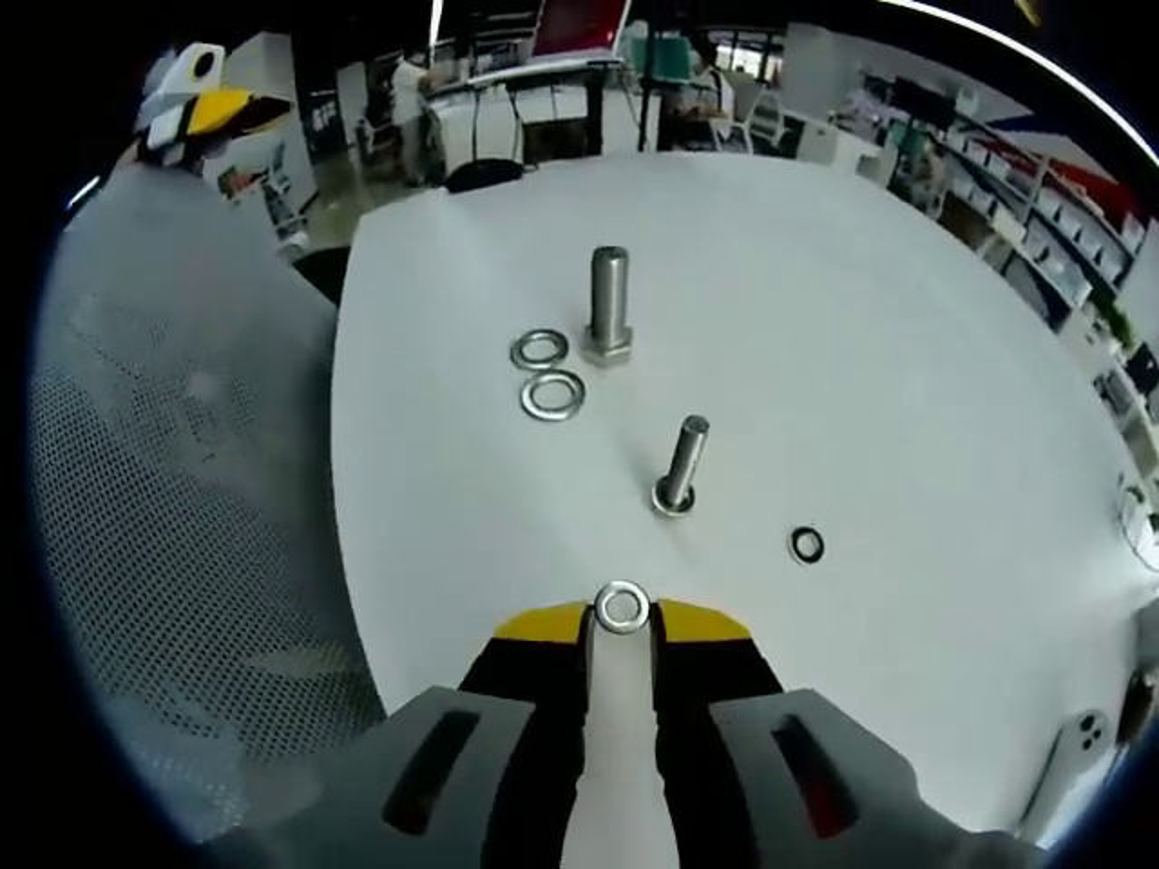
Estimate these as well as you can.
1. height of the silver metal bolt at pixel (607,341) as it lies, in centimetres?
6.8
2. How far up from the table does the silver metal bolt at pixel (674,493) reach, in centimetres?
5.7
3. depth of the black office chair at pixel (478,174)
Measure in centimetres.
41.1
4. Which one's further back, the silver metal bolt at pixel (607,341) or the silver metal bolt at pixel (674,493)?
silver metal bolt at pixel (607,341)
